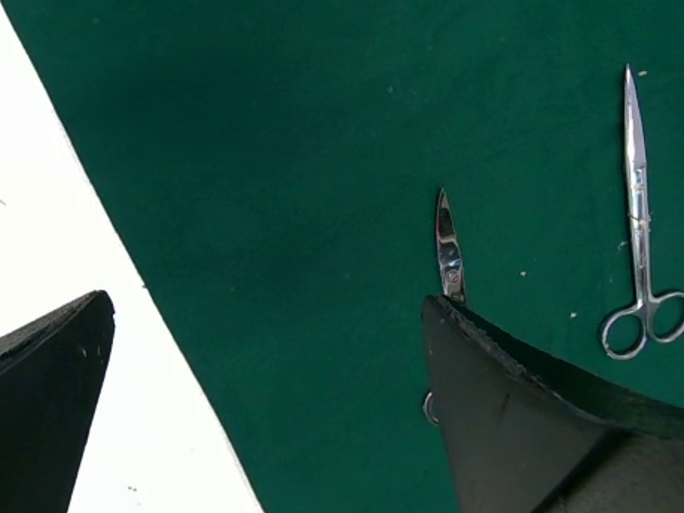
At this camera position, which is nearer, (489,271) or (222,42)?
(222,42)

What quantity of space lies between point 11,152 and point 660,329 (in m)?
0.34

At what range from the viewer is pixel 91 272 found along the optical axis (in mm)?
249

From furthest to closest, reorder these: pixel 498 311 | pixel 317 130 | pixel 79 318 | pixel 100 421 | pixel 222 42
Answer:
pixel 498 311 → pixel 100 421 → pixel 317 130 → pixel 222 42 → pixel 79 318

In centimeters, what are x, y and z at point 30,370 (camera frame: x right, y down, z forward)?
(-5.5, 2.0, 9.8)

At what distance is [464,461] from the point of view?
118 millimetres

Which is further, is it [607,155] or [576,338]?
[576,338]

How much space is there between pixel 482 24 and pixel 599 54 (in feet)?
0.20

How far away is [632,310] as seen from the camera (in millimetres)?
329

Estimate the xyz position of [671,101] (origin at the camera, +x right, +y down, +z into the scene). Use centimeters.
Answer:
(15.6, -7.4, 28.8)

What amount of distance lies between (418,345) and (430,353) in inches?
6.42

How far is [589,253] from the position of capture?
0.31 metres

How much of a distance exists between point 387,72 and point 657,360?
234 mm

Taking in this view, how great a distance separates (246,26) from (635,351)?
27.1 centimetres

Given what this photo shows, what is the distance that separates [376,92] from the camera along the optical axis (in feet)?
0.82

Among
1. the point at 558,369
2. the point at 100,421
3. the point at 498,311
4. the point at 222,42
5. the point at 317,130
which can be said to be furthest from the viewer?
the point at 498,311

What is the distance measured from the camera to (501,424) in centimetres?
9.8

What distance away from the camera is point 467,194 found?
0.28m

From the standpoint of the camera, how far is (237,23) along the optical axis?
22.6cm

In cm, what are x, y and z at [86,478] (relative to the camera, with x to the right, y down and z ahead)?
(-13.0, 11.3, 28.8)

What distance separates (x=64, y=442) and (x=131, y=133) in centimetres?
15.0

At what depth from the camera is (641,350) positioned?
0.34m

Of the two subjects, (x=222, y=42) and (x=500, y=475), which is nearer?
(x=500, y=475)
